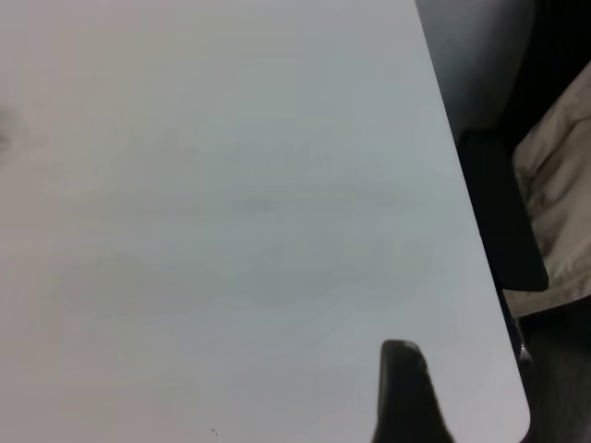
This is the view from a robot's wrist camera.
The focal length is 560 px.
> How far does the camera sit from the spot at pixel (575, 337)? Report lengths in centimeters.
73.6 centimeters
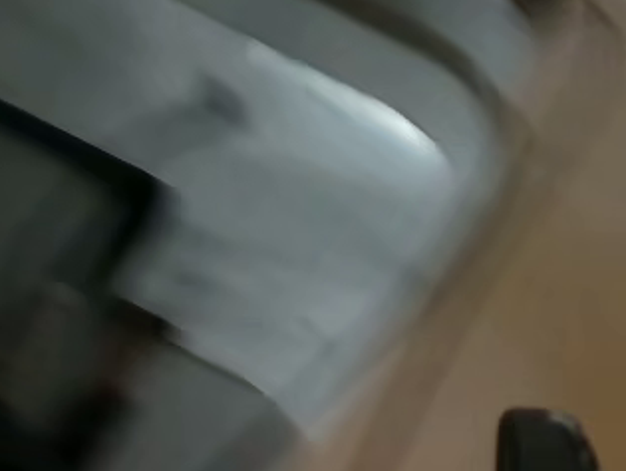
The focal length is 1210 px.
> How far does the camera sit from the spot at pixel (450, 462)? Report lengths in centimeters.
42.3 centimeters
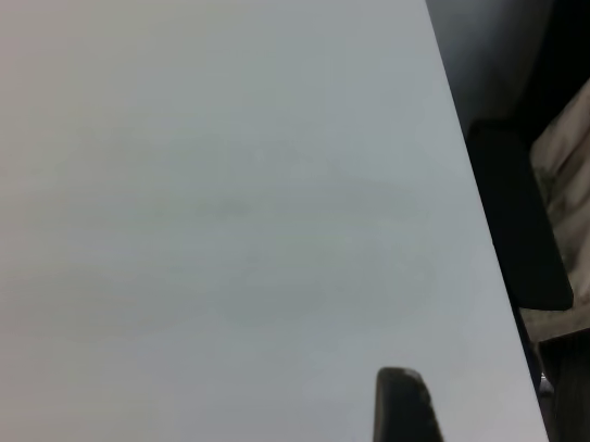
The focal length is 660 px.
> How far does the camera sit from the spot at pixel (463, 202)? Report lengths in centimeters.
55.5 centimeters
